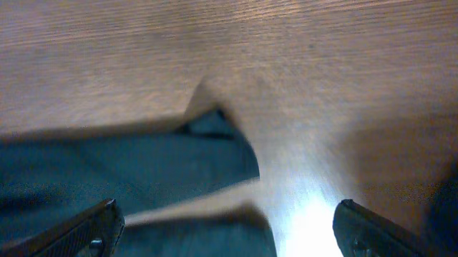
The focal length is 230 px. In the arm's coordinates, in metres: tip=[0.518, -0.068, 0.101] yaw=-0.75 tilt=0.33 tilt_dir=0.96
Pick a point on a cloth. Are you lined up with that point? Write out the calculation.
Cloth: at (152, 170)
Where the gripper would land: (232, 157)
Gap right in the image ≈ -0.069 m
Gap up in the image ≈ -0.014 m
Image right, in the arm's axes = (cos(yaw), sin(yaw)) = (cos(-0.75), sin(-0.75)) = (0.732, -0.682)
Image up, in the arm's axes = (-sin(yaw), cos(yaw)) = (0.682, 0.732)
Move = gap right × image right + gap up × image up = -0.069 × (0.732, -0.682) + (-0.014) × (0.682, 0.732) = (-0.060, 0.037) m
Target = tip + move = (0.518, -0.068) + (-0.060, 0.037) = (0.458, -0.031) m
Distance to move = √((-0.060)² + 0.037²) = 0.070 m
Lined up (within 0.02 m)? 0.070 ≥ 0.02, so no
